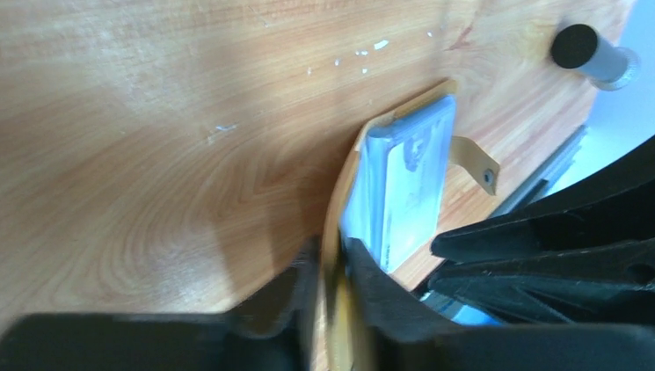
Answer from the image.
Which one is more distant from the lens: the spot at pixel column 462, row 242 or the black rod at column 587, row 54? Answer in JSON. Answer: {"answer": "black rod at column 587, row 54"}
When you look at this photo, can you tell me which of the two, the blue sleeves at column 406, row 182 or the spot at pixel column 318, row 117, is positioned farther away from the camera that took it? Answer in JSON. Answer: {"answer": "blue sleeves at column 406, row 182"}
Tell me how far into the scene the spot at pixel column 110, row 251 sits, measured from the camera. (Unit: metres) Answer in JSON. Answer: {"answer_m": 0.110}
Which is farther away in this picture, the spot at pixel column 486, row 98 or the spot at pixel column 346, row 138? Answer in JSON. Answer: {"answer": "spot at pixel column 486, row 98"}
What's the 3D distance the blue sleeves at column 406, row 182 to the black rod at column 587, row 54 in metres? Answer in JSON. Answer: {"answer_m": 0.236}
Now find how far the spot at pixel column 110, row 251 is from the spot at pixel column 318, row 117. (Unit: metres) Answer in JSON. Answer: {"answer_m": 0.086}
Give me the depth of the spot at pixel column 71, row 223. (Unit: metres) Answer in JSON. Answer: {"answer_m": 0.100}
